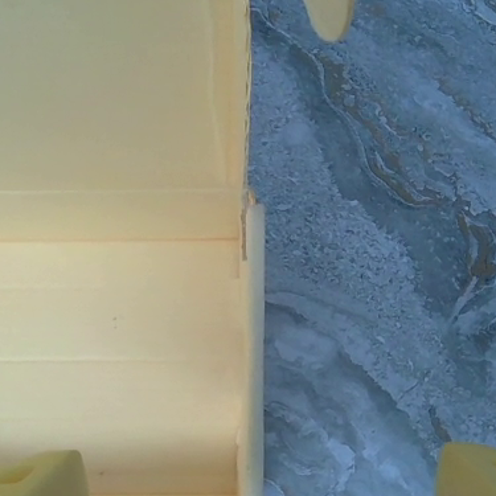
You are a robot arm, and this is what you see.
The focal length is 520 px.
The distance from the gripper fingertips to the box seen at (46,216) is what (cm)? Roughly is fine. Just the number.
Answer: 13
